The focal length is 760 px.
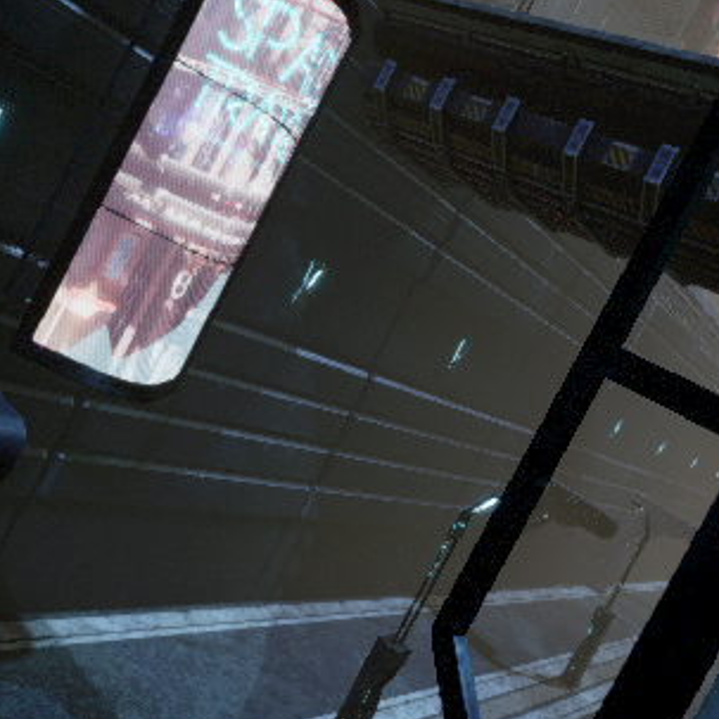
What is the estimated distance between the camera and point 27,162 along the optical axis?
1096 centimetres

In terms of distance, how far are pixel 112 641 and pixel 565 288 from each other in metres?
14.1

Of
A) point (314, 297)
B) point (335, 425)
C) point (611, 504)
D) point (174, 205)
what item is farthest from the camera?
point (611, 504)

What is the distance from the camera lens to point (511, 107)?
11.1 meters

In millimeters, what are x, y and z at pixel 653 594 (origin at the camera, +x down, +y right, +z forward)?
(12628, 15788, 38299)

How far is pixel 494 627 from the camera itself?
76.3 feet

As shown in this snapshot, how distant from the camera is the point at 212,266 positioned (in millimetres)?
13450

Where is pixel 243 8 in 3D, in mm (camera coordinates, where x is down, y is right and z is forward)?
(-5100, -1583, 11632)

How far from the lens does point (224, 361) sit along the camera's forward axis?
559 inches

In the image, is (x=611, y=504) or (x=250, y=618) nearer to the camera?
(x=250, y=618)

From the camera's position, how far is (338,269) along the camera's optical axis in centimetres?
1531

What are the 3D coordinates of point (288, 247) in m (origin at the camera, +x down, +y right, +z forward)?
(-2.01, -1.18, 14.30)

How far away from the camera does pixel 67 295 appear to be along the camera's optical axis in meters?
11.8

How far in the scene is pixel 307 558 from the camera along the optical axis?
18.6 m

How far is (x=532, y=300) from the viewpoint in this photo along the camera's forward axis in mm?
20069

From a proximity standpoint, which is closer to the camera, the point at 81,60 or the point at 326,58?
the point at 81,60

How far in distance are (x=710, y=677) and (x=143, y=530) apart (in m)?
24.7

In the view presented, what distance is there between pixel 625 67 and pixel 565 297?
11.6 m

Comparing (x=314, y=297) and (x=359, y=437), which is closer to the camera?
(x=314, y=297)

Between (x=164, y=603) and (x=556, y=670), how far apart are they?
12328 millimetres

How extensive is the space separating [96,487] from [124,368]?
218cm

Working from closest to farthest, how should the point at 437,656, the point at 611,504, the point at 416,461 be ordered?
1. the point at 437,656
2. the point at 416,461
3. the point at 611,504

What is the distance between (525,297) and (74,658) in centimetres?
1285
